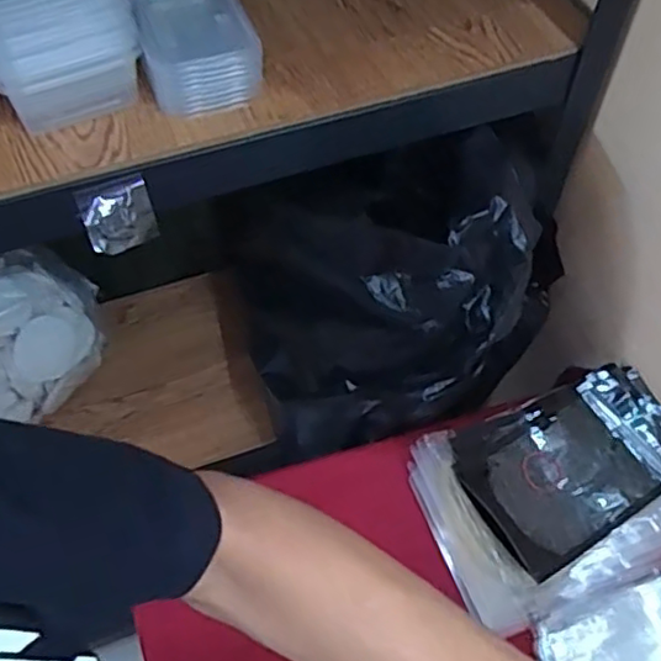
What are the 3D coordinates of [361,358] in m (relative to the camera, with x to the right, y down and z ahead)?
(0.031, 0.027, 0.723)

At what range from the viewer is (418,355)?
2.176ft

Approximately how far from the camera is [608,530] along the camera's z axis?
2.155 ft

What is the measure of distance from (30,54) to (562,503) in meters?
0.564

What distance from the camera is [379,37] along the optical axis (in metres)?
0.614

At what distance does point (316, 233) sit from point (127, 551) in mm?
411

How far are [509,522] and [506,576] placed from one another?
0.044m

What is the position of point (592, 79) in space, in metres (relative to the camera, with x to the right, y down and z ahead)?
(0.225, -0.216, 0.625)

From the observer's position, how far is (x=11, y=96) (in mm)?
510

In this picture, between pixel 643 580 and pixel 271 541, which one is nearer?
pixel 271 541

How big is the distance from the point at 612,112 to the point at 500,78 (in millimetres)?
134

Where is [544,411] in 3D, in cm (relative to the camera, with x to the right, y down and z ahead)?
(20.5, 7.7, 71.3)

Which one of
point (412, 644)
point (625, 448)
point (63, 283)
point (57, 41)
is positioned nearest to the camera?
point (412, 644)

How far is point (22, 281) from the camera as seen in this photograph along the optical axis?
83.0 cm

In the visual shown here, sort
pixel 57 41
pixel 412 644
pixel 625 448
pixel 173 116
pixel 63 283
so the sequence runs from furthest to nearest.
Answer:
pixel 63 283 → pixel 625 448 → pixel 173 116 → pixel 57 41 → pixel 412 644

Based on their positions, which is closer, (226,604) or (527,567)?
(226,604)

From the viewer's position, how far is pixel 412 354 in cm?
66.4

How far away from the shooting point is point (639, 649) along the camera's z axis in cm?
60.2

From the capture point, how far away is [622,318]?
0.731 meters

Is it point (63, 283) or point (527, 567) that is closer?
point (527, 567)

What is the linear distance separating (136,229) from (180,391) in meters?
0.502

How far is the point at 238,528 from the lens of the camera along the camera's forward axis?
15.09 inches

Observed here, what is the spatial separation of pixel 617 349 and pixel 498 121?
27.1cm
